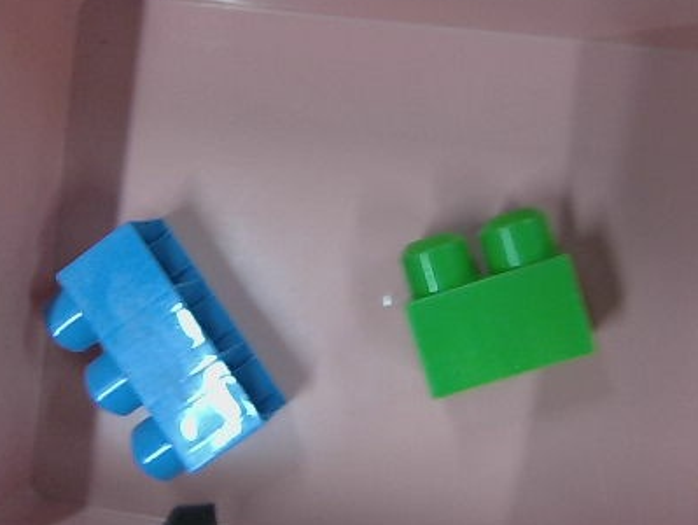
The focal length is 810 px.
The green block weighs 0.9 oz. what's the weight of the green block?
0.9 oz

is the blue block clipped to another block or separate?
separate, not attached

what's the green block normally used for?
building toys by stacking

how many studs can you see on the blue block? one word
three

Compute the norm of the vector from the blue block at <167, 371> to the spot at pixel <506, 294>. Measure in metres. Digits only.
0.134

